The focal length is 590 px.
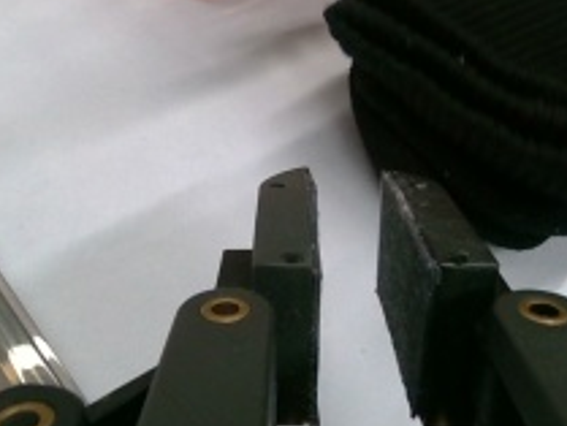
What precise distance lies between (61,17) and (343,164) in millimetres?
85

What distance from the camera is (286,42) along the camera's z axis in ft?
0.597

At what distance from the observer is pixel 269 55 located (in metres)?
0.176

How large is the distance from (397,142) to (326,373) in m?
0.060

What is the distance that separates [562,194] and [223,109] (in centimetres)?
8.8

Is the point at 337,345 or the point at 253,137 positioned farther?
the point at 253,137

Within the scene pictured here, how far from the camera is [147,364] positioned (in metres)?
0.117

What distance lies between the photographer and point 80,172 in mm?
135

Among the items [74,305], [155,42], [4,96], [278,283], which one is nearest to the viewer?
[278,283]

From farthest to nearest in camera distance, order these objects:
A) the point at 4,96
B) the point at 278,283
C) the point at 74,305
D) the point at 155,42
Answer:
1. the point at 155,42
2. the point at 4,96
3. the point at 74,305
4. the point at 278,283

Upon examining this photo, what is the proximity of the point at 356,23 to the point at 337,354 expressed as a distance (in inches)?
3.07

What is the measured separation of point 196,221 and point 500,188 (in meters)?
0.074

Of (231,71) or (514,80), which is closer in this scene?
(514,80)

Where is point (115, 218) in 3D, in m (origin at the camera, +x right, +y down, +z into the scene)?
(-0.037, 0.001, 0.132)

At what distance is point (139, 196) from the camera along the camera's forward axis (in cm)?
13.7

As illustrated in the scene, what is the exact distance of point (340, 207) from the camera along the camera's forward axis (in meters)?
0.154

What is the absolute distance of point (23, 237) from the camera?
4.83 inches

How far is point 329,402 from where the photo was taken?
126 millimetres

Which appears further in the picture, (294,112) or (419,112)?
(294,112)

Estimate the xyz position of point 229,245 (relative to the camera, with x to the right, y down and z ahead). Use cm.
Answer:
(-1.3, 0.8, 13.7)

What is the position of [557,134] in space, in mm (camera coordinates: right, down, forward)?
(65, -19, 139)

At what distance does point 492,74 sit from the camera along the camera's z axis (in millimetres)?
143

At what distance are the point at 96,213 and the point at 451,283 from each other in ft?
0.282
